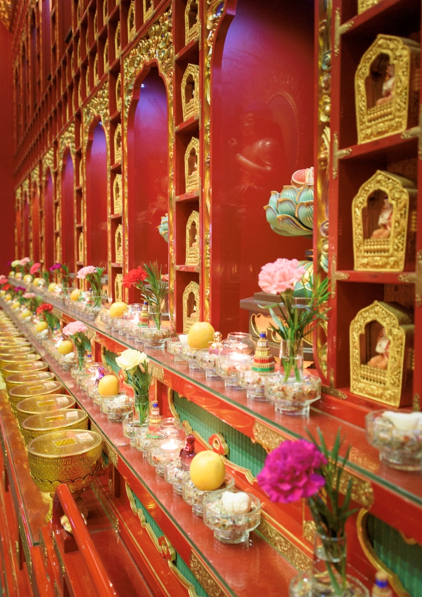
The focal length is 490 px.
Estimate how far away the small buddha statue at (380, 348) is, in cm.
95.4
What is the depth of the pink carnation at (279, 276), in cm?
98.8
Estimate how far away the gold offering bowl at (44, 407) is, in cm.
230.1
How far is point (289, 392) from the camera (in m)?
1.025
